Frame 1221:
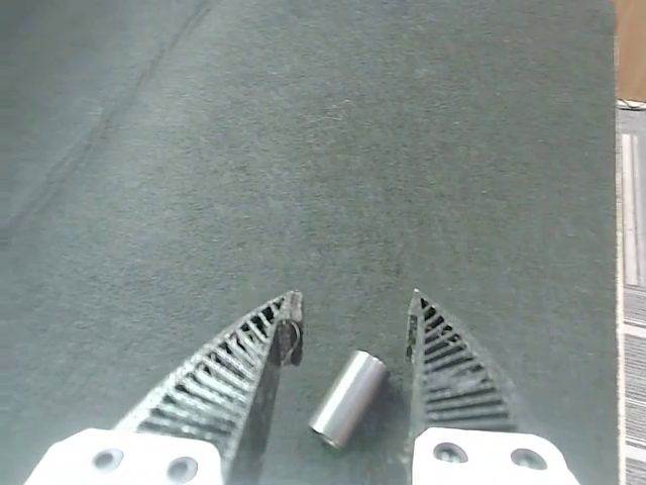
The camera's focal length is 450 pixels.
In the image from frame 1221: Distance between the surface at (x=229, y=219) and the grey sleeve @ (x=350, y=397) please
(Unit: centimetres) 11.4 cm or so.
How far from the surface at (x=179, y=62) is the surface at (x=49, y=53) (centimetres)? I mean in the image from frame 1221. 10.6 cm
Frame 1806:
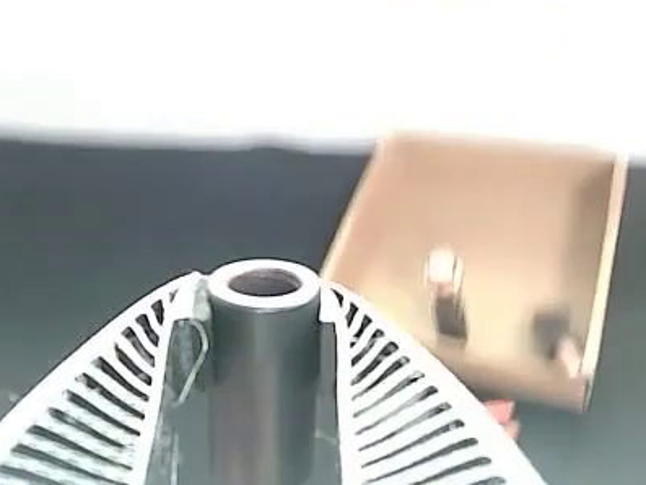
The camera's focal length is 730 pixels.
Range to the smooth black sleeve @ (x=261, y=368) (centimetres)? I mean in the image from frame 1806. Looks like 12.6 cm.
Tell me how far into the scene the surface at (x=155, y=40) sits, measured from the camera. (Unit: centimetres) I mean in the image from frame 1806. I'd say 56.9 cm.
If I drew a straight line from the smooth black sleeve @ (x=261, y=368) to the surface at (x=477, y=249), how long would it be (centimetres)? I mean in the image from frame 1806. ~38.6 cm
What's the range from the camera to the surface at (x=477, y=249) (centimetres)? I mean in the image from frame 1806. Maybe 49.4 cm.
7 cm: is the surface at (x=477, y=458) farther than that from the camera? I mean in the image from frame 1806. Yes.
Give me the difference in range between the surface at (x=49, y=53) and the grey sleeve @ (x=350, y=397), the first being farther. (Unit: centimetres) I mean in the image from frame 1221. by 17.0 cm
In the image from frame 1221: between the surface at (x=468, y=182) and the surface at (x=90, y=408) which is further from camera The surface at (x=468, y=182) sits farther back.
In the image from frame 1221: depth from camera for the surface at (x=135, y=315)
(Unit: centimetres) 20.7 cm or so.
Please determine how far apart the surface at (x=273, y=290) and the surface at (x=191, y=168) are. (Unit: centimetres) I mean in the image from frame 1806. It comes to 50.2 cm.
